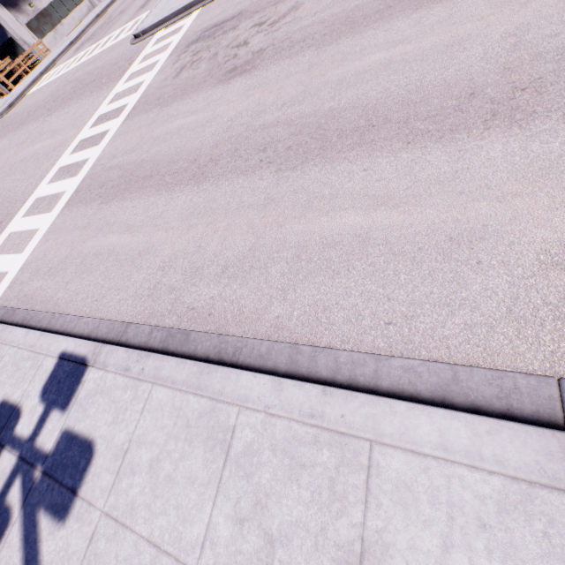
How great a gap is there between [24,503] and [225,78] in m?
9.32

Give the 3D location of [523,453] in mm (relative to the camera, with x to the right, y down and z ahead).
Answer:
(1562, 1109, 1834)

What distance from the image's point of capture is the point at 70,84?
1703 centimetres

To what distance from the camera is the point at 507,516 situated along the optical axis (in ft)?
5.74

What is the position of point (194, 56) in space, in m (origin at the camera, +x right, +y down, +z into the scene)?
(-3.01, -7.77, 9.70)

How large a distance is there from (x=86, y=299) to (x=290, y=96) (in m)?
5.65

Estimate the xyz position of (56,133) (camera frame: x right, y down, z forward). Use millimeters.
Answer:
(-9912, -6537, 12414)

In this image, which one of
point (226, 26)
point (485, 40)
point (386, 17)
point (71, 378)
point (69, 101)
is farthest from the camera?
point (69, 101)

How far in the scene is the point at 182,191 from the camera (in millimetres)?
5734

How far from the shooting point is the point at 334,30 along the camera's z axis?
6.39 meters

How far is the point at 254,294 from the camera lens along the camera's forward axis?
3.72 m

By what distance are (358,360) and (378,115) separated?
12.6ft

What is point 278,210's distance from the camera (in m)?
4.30

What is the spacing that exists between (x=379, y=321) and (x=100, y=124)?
1236 cm

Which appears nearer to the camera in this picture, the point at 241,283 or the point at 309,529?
the point at 309,529

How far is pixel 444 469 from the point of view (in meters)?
1.97

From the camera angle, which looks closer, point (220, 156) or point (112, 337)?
point (112, 337)

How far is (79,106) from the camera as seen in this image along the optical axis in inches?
520

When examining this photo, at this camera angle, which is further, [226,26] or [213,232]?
[226,26]

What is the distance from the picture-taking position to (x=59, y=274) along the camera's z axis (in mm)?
6148

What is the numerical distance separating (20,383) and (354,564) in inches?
205

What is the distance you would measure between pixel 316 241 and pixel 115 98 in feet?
40.7

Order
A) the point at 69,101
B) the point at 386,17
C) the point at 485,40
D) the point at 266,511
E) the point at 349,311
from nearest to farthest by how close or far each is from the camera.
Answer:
the point at 266,511, the point at 349,311, the point at 485,40, the point at 386,17, the point at 69,101
